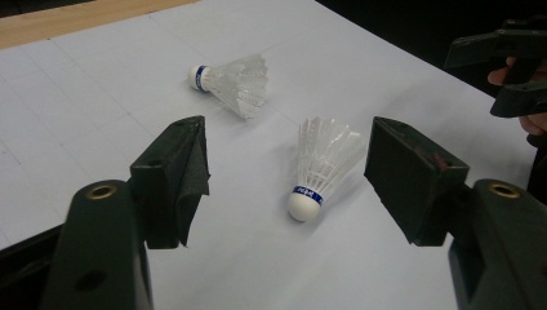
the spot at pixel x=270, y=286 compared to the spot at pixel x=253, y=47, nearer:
spot at pixel x=270, y=286
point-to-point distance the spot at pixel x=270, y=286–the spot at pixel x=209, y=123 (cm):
16.0
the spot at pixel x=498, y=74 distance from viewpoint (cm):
25.4
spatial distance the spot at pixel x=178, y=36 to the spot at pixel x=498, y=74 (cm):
35.3
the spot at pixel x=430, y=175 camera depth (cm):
7.6
